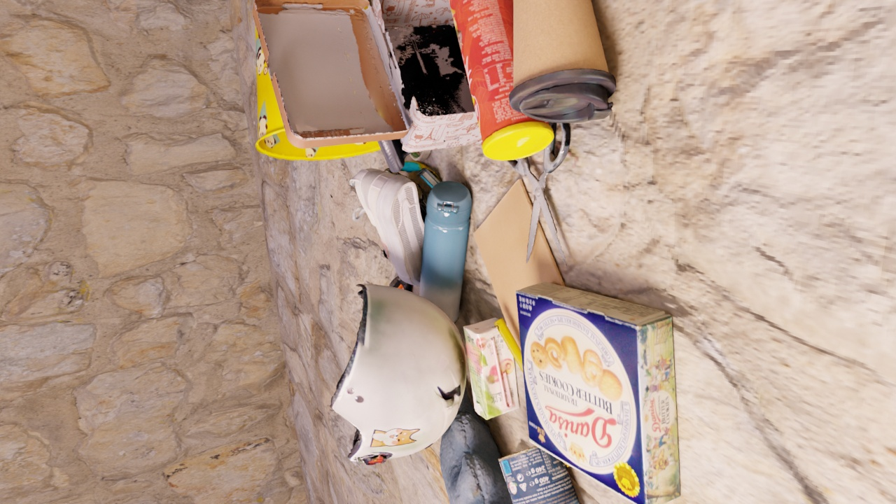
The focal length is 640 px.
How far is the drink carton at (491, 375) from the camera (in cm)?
84.6
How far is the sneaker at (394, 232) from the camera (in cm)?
91.9
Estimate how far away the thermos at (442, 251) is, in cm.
91.2
